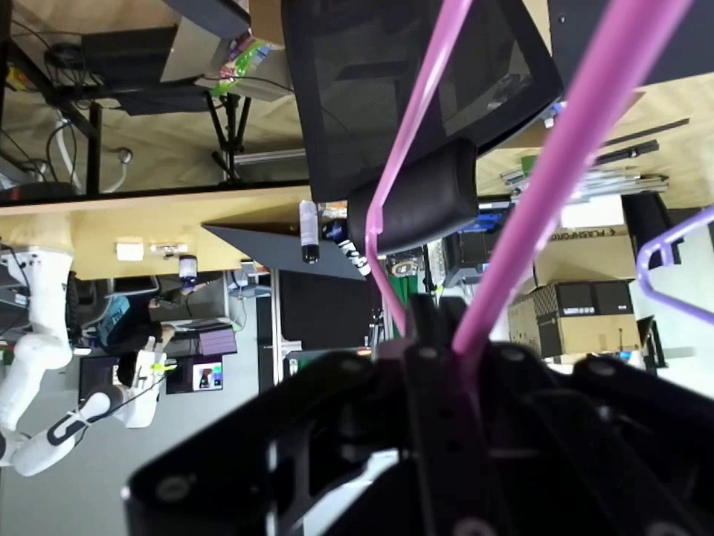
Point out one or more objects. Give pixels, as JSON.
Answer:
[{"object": "pink hanger", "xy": [569, 150]}]

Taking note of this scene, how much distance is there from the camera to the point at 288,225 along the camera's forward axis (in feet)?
5.857

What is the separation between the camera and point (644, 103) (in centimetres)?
276.5

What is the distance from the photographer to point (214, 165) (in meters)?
3.145

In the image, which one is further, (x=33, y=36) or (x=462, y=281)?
(x=462, y=281)

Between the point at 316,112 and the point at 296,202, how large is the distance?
0.564 metres

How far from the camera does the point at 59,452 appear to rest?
1701 millimetres

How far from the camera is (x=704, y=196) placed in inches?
161.13

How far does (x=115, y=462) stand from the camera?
421.9cm

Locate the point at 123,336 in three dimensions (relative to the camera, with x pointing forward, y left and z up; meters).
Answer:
(3.535, 1.532, -0.447)

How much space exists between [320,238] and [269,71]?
0.618 m

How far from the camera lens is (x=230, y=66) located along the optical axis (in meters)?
1.752

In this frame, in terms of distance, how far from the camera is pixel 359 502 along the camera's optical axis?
0.284 ft

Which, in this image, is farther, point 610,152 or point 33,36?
point 610,152

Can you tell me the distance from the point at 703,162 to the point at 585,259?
2.974ft

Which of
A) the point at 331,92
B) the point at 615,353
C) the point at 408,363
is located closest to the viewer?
the point at 408,363

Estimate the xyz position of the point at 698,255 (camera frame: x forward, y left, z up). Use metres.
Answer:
(4.301, -2.628, 0.094)

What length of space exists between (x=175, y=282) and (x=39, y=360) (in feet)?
5.729
